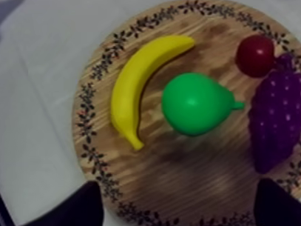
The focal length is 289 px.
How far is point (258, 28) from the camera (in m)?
0.351
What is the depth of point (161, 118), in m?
0.330
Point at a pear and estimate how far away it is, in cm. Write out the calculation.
Position in the image: (196, 103)
Opposite edges: (178, 75), (215, 127)
Span in the image = sqrt((215 - 178)**2 + (127 - 75)**2) = 64 px
True span ~ 6.4 cm
Depth = focal length * true span / span in the image = 289 * 6.4 / 64 = 28.9 cm
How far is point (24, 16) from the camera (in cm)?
39.3
